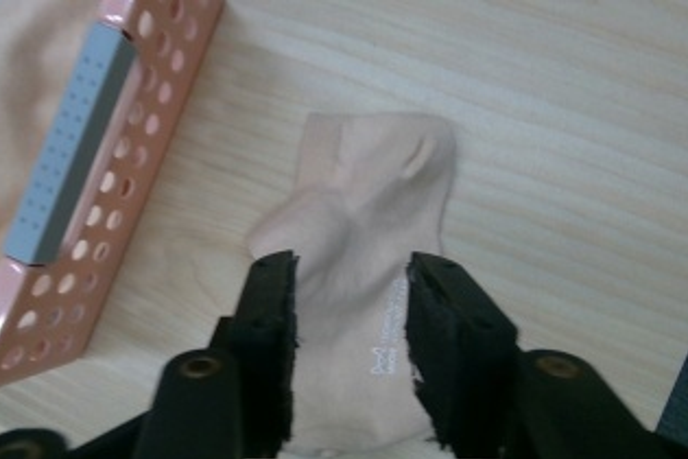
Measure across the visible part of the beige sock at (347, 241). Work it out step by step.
Real size ≈ 15.3 cm
Edge pixels: (328, 453), (359, 116)
Apparent size = √((359 - 328)² + (453 - 116)²) = 338 px
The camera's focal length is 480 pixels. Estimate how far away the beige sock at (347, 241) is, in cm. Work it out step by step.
Distance = focal length × real size / apparent size = 480 × 15.3 / 338 = 21.7 cm
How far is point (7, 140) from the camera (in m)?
0.192
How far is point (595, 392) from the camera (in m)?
0.064
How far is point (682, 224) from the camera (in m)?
0.194
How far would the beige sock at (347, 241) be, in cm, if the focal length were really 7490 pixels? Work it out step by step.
Distance = focal length × real size / apparent size = 7490 × 15.3 / 338 = 339.0 cm
